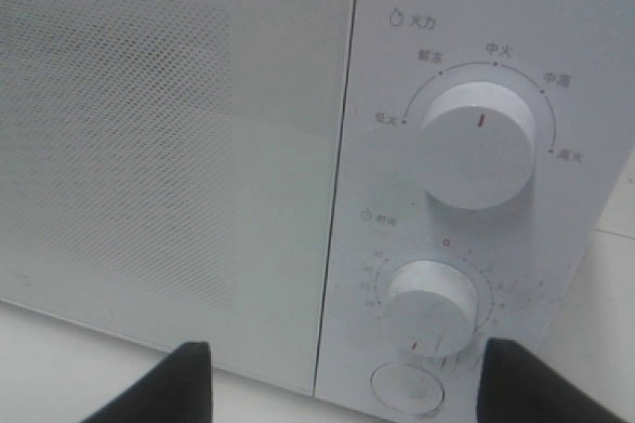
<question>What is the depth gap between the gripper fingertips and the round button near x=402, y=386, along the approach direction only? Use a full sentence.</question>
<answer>Along the tool axis, the round button near x=402, y=386 sits beyond the tool tip by 12.0 centimetres.</answer>
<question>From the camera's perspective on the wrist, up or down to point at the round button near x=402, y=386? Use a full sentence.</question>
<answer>Going by the hand-eye camera, the hand must shift toward the round button near x=402, y=386 down.</answer>
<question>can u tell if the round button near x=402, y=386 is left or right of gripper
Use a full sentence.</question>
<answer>Horizontally, the round button near x=402, y=386 is offset from the gripper to the right.</answer>
